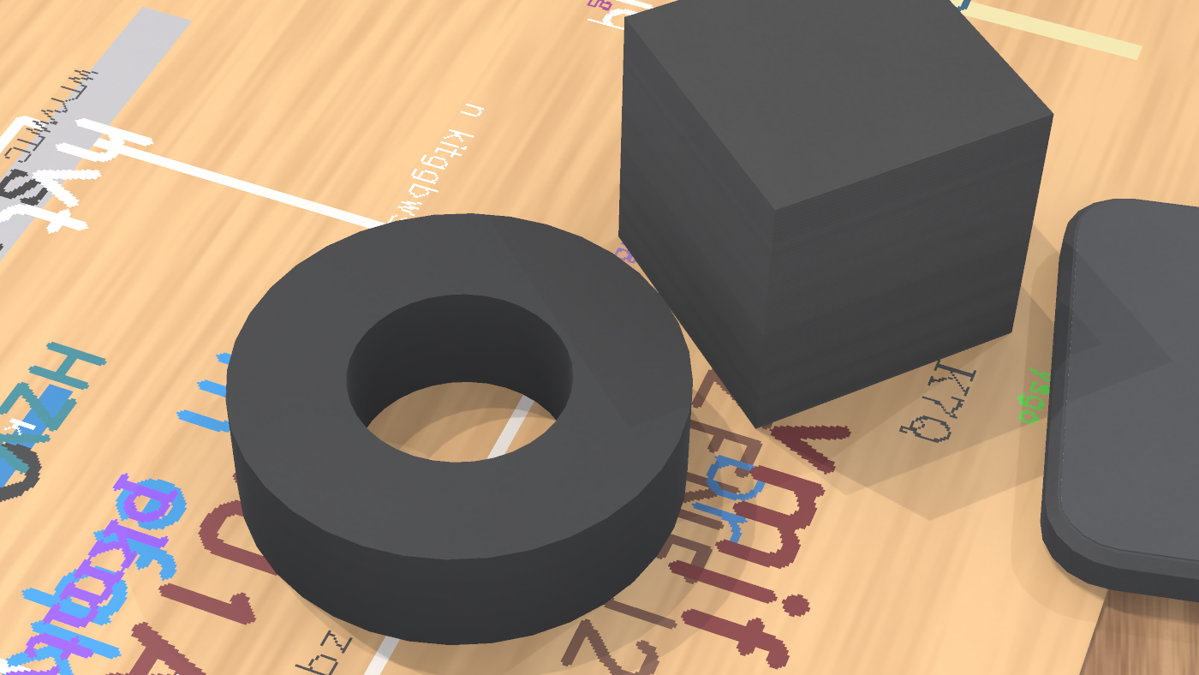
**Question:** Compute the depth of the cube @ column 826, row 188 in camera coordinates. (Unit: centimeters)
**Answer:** 35

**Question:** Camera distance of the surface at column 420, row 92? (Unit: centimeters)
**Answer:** 43

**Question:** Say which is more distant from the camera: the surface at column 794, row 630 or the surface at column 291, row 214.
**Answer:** surface at column 291, row 214

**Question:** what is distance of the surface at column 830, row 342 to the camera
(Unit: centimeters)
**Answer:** 37

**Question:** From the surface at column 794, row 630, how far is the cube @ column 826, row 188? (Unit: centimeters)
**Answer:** 6

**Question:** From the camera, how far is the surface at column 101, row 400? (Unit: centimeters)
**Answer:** 38

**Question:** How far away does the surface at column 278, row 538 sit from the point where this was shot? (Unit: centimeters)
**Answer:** 35

